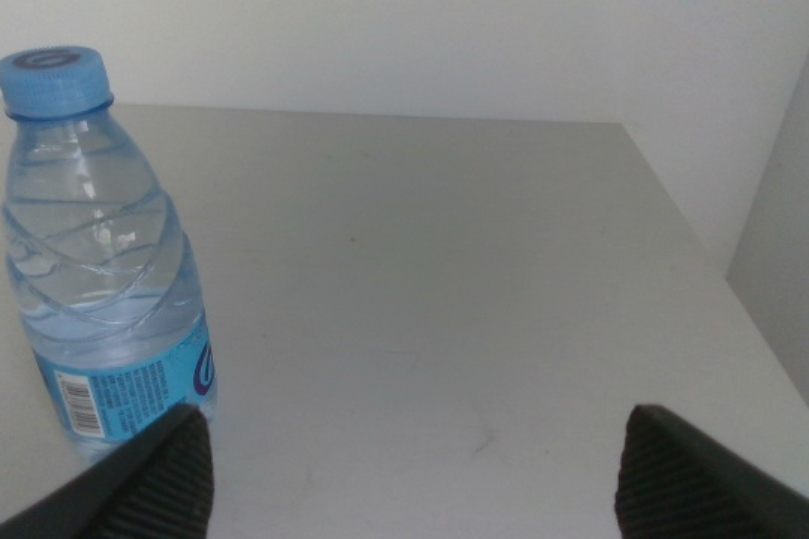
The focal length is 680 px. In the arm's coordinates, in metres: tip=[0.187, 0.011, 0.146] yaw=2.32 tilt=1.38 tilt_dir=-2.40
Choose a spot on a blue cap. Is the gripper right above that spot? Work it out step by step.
Blue cap: pixel (51, 78)
Going straight down, the gripper lands: below the picture
Gap right in the picture ≈ -0.108 m
Gap up in the picture ≈ 0.116 m
Picture right, in the arm's axes = (cos(yaw), sin(yaw)) = (cos(2.32), sin(2.32)) = (-0.681, 0.732)
Picture up, in the arm's axes = (-sin(yaw), cos(yaw)) = (-0.732, -0.681)
Move = gap right × picture right + gap up × picture up = -0.108 × (-0.681, 0.732) + 0.116 × (-0.732, -0.681) = (-0.011, -0.158) m
Goal = tip + move = (0.187, 0.011) + (-0.011, -0.158) = (0.176, -0.147) m
Distance to move = √((-0.011)² + (-0.158)²) = 0.158 m
Lined up (within 0.02 m)? 0.158 ≥ 0.02, so no
